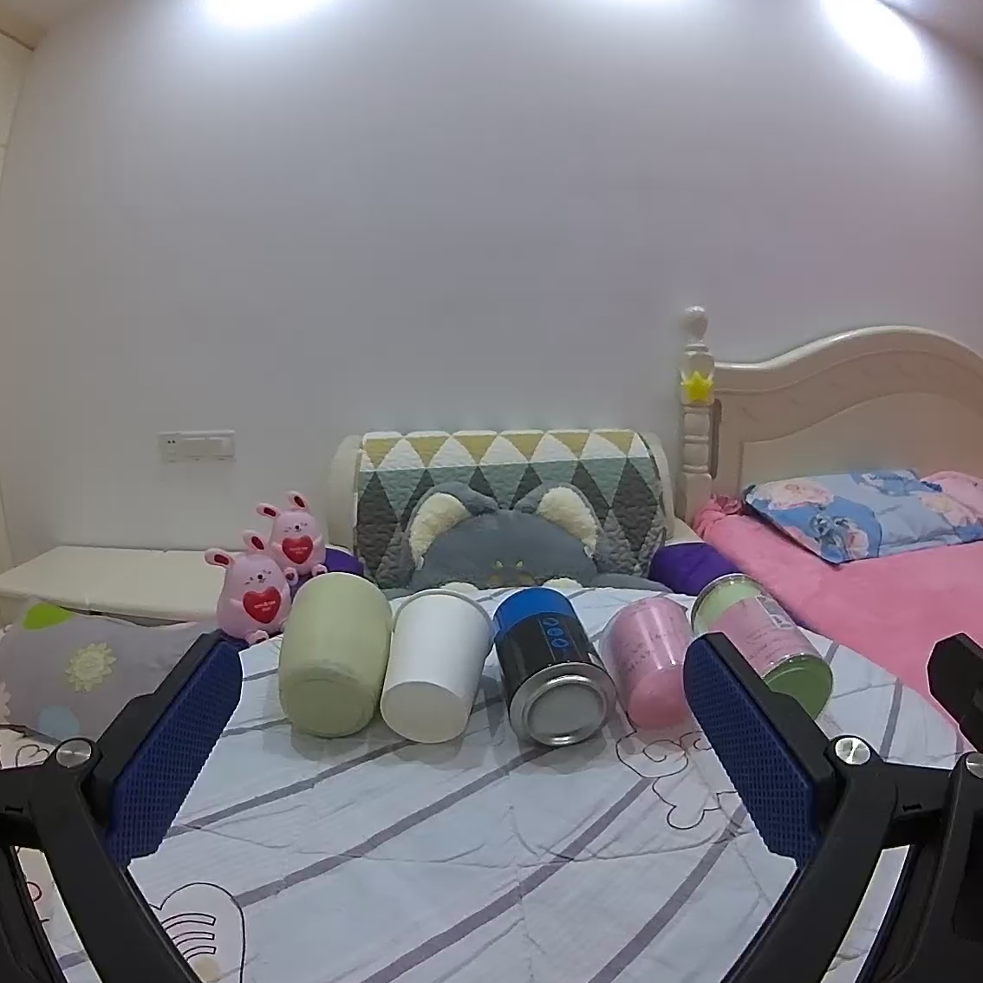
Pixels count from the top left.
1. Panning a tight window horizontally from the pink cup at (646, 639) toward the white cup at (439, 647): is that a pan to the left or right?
Left
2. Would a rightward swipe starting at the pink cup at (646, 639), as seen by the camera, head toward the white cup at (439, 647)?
No
